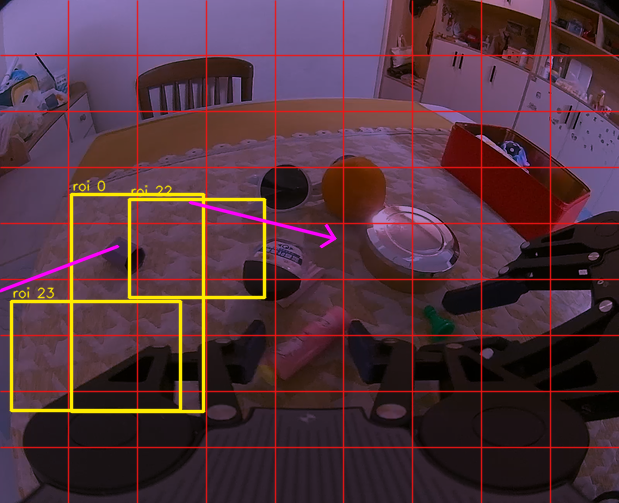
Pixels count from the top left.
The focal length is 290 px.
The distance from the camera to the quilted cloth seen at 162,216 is 9.2 inches.
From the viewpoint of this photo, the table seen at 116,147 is 13.3 inches away.
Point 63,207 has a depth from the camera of 9.4 inches.
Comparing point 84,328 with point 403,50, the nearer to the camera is point 84,328.
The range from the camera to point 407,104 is 21.4 inches.
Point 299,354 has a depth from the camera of 5.7 inches.
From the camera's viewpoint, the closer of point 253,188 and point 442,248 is point 442,248.
